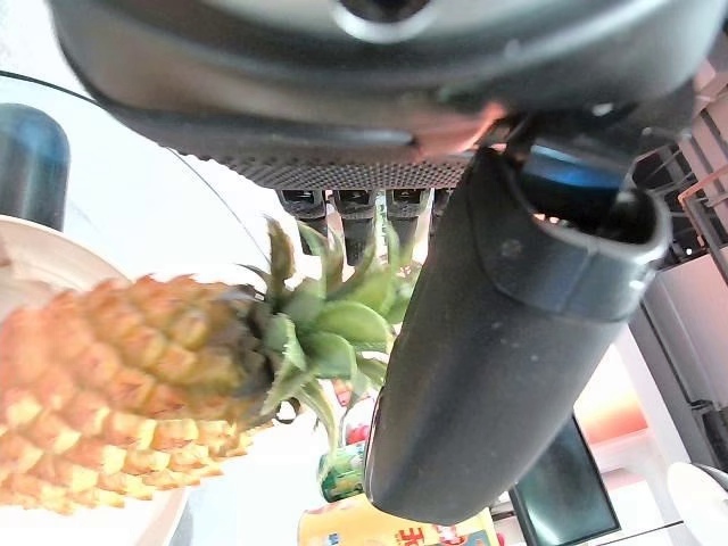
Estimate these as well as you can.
Q1. Find the depth of point (x=427, y=296).
[A] 37 millimeters
[B] 63 millimeters
A1. [B] 63 millimeters

Q2. Find the depth of point (x=14, y=206).
[A] 144 millimeters
[B] 210 millimeters
A2. [B] 210 millimeters

Q3. Find the depth of point (x=325, y=254).
[A] 198 millimeters
[B] 98 millimeters
[C] 281 millimeters
[D] 139 millimeters
A3. [D] 139 millimeters

Q4. Find the depth of point (x=274, y=100).
[A] 22 millimeters
[B] 47 millimeters
A4. [B] 47 millimeters

Q5. Find the depth of point (x=369, y=201).
[A] 125 millimeters
[B] 62 millimeters
[C] 88 millimeters
[D] 44 millimeters
A5. [A] 125 millimeters

Q6. Find the depth of point (x=379, y=31).
[A] 305 millimeters
[B] 39 millimeters
[C] 78 millimeters
[D] 154 millimeters
A6. [B] 39 millimeters

Q7. Distance, point (x=427, y=296) to point (x=369, y=201)?
[A] 71 millimeters
[B] 38 millimeters
A7. [A] 71 millimeters

